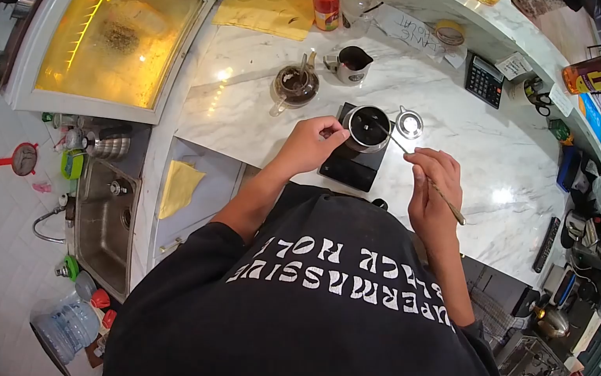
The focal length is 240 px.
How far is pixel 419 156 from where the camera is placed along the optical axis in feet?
0.912

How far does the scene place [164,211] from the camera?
0.691 meters

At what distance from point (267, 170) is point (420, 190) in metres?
0.233

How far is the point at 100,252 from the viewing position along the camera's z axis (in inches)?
33.45

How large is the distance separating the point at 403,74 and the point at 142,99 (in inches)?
26.76

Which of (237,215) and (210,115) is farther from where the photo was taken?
(210,115)

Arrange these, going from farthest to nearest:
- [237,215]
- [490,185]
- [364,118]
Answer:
[490,185] > [364,118] > [237,215]

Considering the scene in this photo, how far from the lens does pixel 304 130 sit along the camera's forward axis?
389mm

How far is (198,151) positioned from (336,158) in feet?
1.646

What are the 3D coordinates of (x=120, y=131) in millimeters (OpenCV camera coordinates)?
(-560, -186, 586)

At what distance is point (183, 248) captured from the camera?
310mm

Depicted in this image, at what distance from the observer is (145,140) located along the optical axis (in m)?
0.608

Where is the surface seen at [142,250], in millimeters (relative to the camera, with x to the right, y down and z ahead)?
(-538, 206, 671)

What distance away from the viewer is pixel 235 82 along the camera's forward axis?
1.921 feet

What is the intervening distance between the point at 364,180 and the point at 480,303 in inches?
33.42

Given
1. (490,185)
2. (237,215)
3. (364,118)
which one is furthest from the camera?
(490,185)

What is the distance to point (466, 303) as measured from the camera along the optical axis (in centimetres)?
29.0

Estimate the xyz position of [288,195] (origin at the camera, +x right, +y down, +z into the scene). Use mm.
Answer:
(-30, 20, 601)

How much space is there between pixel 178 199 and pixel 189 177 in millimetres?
81

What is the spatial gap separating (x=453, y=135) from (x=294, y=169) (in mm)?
454

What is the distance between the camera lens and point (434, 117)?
540 millimetres

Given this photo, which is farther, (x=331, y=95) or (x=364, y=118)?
(x=331, y=95)
